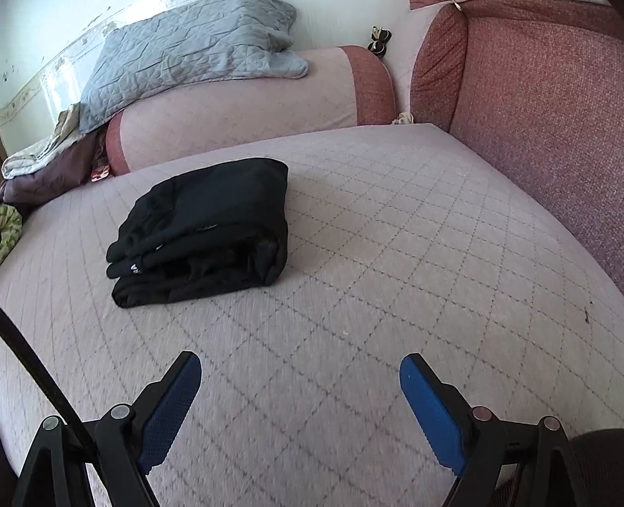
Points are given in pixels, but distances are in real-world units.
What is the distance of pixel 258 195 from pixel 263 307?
0.302 feet

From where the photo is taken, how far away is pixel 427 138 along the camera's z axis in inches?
20.10

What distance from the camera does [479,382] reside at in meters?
0.133

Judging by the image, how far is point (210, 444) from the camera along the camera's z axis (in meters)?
0.127

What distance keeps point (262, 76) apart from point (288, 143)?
21.2cm

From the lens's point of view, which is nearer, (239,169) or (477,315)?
(477,315)

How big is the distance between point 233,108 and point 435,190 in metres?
0.508

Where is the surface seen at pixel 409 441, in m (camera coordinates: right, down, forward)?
(0.054, 0.100, 0.118)

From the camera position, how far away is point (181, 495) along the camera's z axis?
0.101 m

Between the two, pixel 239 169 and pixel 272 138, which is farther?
pixel 272 138

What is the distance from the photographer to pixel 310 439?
0.127 m

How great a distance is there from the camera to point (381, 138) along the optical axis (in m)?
0.507

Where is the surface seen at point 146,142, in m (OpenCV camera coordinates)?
(-0.440, -0.314, 0.609)

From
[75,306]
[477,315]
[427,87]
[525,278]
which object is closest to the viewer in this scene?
[477,315]

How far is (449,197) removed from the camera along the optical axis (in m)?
0.311

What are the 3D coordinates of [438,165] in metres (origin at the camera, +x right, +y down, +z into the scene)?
(0.199, -0.142, 0.389)

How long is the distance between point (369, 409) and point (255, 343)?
90mm

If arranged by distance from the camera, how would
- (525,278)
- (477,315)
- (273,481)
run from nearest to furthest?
1. (273,481)
2. (477,315)
3. (525,278)

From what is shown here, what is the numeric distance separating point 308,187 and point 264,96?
0.374 metres

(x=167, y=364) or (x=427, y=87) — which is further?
(x=427, y=87)

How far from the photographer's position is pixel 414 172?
0.373m

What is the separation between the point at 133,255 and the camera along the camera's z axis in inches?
8.40

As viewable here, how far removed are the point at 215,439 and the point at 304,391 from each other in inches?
2.48
